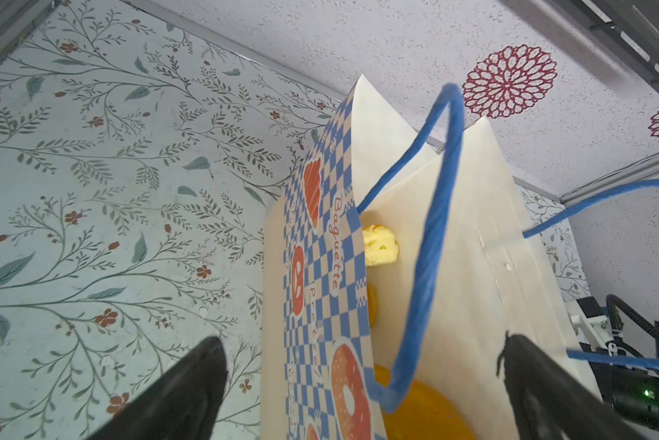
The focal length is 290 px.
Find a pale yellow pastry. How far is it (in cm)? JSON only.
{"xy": [380, 242], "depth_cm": 34.9}
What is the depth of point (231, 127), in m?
0.44
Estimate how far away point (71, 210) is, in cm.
30.9
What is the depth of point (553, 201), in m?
0.83
